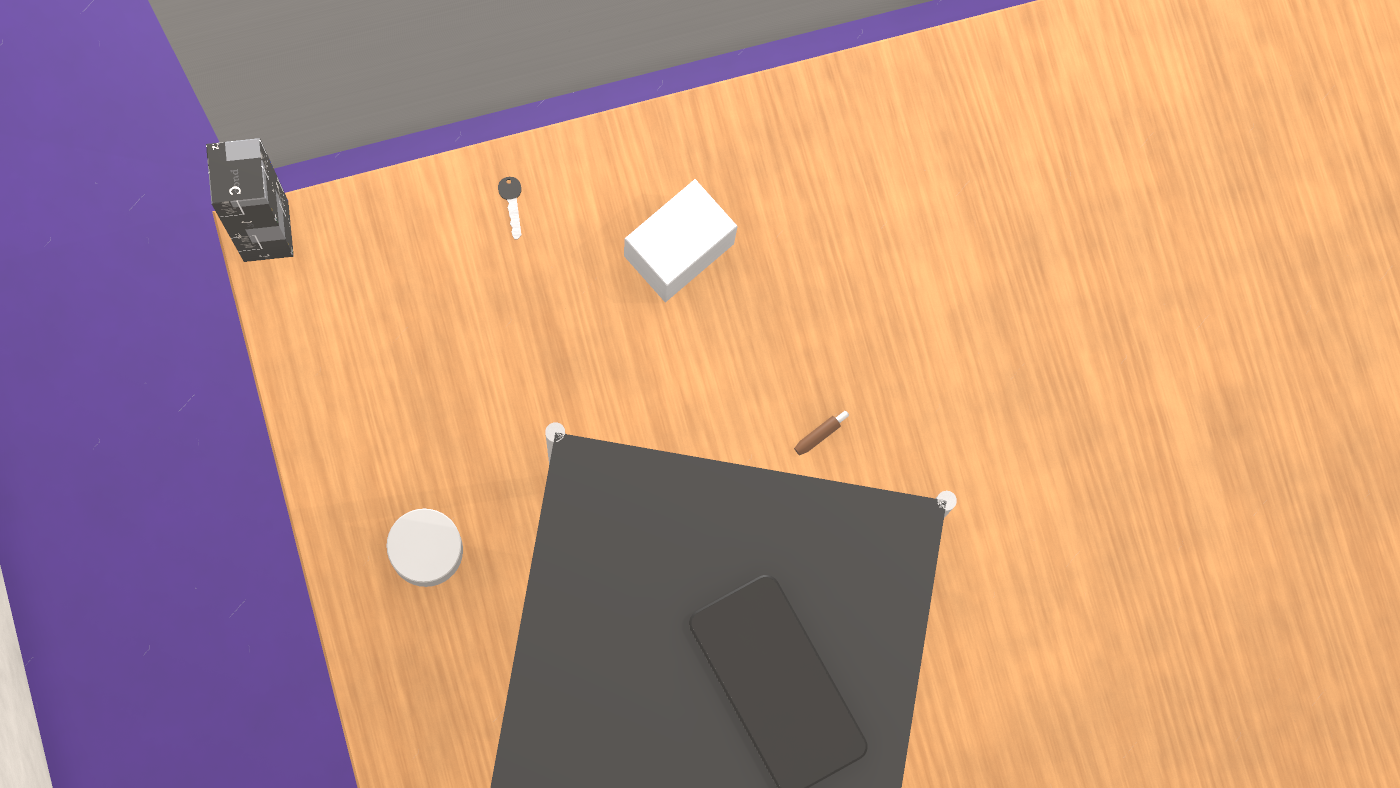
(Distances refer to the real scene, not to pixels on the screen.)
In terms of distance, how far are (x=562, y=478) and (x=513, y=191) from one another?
0.365 m

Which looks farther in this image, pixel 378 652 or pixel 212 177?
pixel 378 652

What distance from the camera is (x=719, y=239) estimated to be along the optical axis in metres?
2.252

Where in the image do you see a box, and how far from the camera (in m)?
(249, 199), 2.111 m

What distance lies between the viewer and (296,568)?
2.874 metres

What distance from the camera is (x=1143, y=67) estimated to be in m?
2.355

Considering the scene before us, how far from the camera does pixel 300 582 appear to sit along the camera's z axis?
2872mm

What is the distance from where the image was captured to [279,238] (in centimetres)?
223.7

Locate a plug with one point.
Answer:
(820,433)

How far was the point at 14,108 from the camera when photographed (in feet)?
9.666

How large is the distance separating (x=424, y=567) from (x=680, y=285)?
304 millimetres

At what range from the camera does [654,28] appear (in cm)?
282.6

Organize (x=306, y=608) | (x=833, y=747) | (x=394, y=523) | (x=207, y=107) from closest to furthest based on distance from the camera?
(x=833, y=747) → (x=394, y=523) → (x=207, y=107) → (x=306, y=608)

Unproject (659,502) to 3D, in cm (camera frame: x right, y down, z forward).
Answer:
(-2.9, 7.7, 203.1)

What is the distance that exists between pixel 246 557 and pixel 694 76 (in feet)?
2.214

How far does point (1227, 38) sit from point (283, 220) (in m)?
0.785

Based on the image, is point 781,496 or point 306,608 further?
point 306,608

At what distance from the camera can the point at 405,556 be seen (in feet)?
7.322

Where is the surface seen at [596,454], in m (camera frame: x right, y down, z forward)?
(-0.073, 0.043, 2.036)
